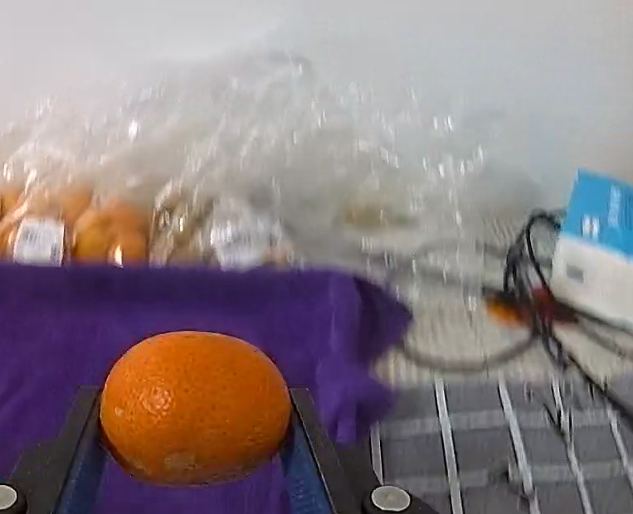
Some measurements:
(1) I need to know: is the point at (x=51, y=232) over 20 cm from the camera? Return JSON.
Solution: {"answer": true}
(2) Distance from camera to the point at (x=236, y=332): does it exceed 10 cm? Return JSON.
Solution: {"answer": true}
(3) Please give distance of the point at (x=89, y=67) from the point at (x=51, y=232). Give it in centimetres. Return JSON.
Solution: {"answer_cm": 16.0}
